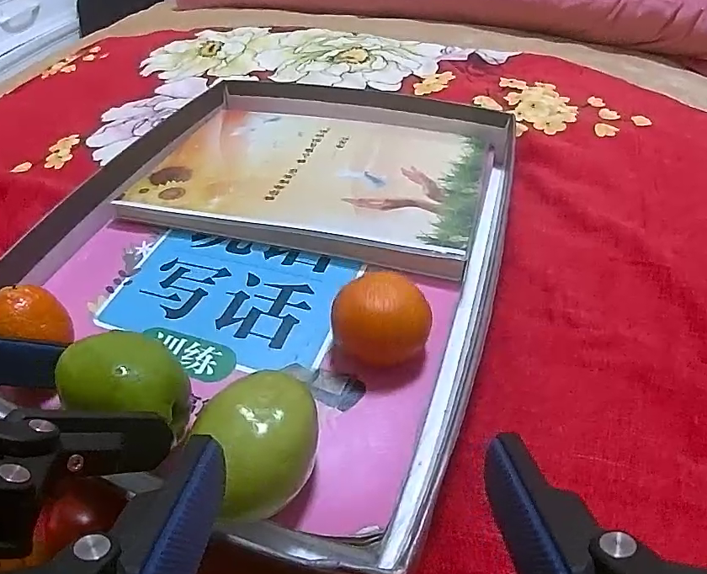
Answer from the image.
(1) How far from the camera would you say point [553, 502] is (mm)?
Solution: Depth: 84 mm.
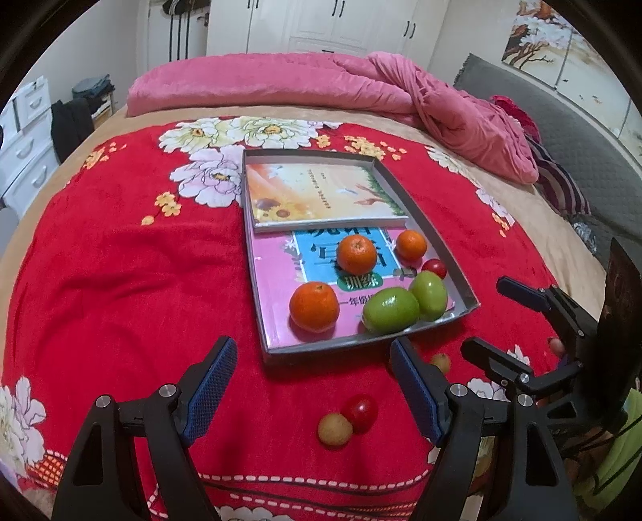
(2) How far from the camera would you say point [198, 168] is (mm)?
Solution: Depth: 311 mm.
